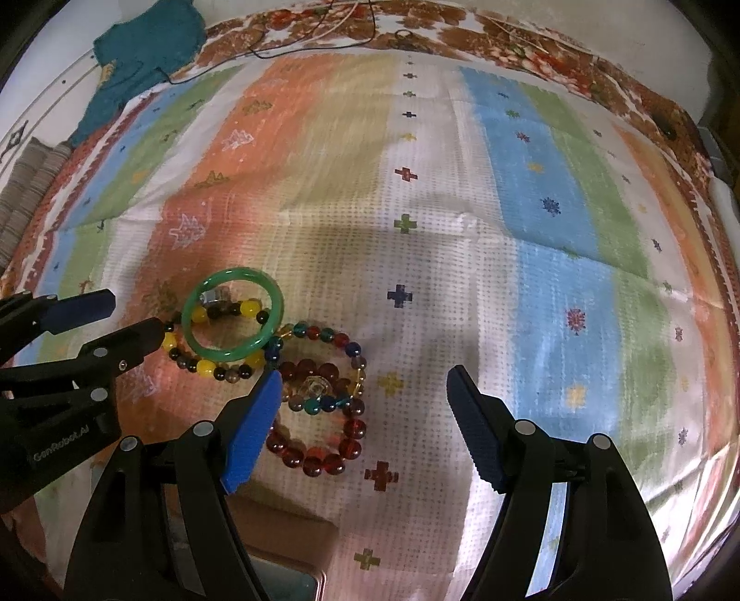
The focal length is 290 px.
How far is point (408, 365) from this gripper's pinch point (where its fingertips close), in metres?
0.05

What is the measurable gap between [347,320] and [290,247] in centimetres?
7.2

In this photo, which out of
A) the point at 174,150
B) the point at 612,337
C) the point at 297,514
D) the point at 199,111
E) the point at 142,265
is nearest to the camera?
the point at 297,514

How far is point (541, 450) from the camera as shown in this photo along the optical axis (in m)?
0.06

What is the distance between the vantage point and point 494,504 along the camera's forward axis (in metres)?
0.13

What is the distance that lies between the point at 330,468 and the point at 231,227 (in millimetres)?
196

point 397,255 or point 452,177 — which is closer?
point 397,255

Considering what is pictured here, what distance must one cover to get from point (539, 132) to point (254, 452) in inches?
16.63

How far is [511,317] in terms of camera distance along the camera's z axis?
0.587ft

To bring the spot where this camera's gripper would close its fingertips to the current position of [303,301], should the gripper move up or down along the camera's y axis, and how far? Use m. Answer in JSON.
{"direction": "up", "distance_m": 0.037}

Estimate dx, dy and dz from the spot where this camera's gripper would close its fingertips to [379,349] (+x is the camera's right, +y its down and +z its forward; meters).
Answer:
(0.006, -0.007, 0.046)

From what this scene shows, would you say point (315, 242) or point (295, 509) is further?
point (315, 242)

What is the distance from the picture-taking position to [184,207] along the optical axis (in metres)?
0.22

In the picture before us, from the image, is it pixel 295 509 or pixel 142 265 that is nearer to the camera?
pixel 295 509

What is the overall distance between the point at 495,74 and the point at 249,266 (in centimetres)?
50.7

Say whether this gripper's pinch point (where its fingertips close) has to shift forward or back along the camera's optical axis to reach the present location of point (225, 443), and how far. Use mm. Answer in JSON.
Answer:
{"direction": "back", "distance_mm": 60}

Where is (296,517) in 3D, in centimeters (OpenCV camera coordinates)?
(-4.5, 13.4, 13.5)

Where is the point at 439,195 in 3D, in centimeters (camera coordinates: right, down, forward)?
(5.7, -8.8, 21.7)

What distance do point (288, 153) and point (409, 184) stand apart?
0.406 feet

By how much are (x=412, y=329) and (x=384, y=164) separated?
15.0cm

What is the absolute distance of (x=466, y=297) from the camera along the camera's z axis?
0.18 meters

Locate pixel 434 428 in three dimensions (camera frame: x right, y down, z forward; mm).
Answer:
(39, 75, 154)

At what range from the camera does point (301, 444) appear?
153 millimetres

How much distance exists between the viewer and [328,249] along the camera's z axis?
0.20 meters

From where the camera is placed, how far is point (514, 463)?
6.4 cm

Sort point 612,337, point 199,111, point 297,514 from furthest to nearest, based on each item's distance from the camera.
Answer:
point 199,111 → point 612,337 → point 297,514

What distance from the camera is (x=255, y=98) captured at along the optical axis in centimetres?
29.3
